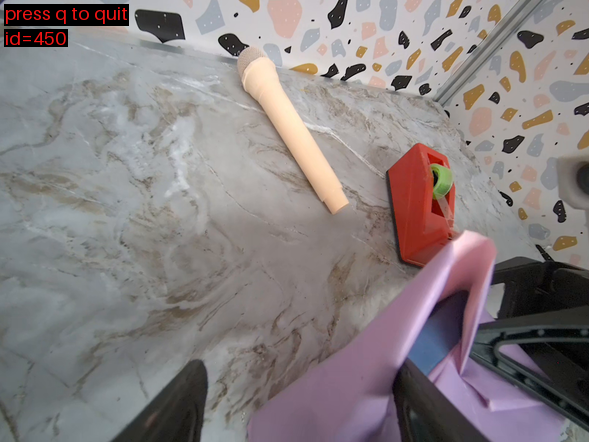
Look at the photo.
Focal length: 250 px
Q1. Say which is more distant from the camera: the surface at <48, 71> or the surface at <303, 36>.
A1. the surface at <303, 36>

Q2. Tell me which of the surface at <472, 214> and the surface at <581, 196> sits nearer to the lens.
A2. the surface at <581, 196>

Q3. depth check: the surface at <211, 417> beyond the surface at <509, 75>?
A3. no

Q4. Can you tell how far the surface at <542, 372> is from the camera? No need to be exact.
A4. roughly 12 cm

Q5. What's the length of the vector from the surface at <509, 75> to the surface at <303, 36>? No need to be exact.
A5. roughly 50 cm

